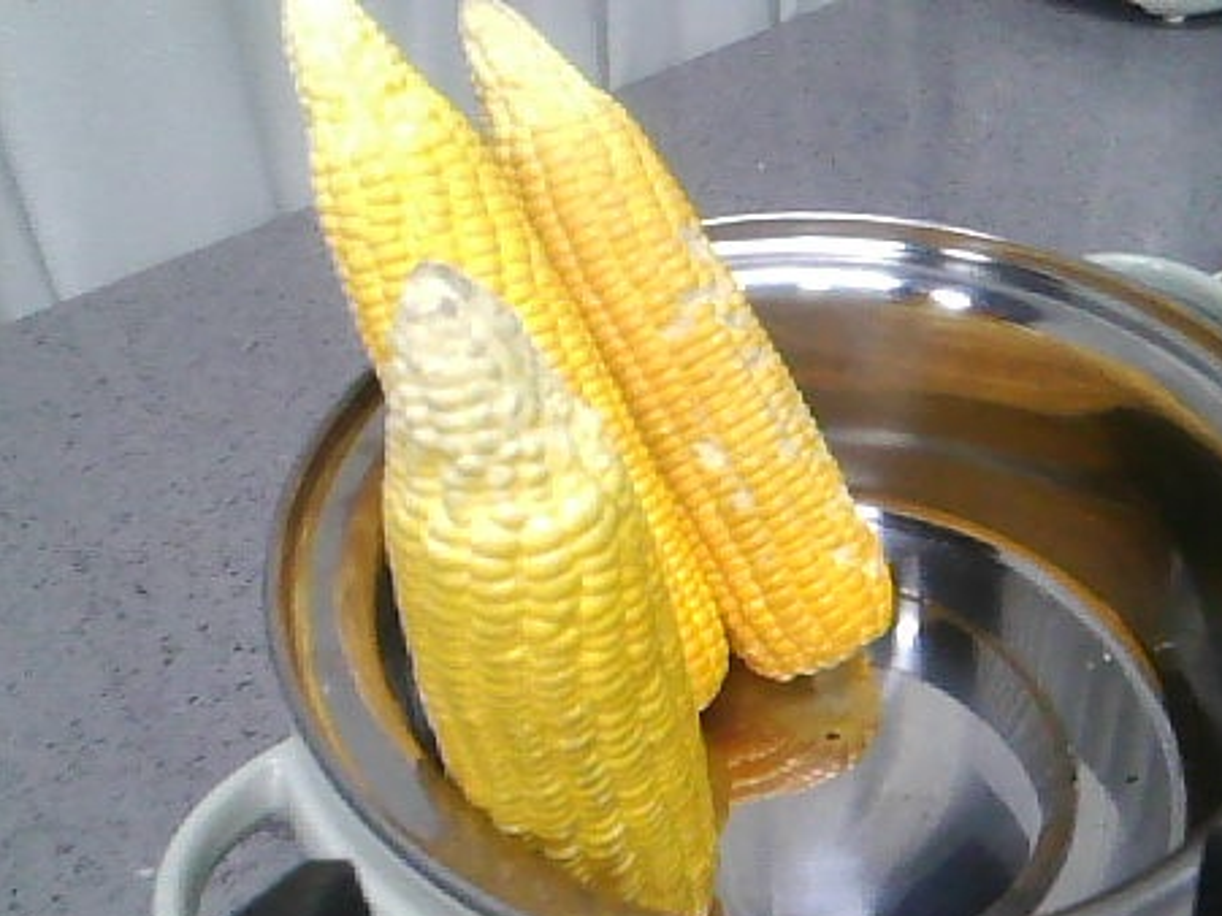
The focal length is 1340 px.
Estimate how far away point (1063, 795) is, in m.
0.36
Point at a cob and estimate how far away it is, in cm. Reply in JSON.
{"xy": [532, 594], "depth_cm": 21.0}
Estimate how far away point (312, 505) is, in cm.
29.7
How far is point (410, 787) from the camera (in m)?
0.24
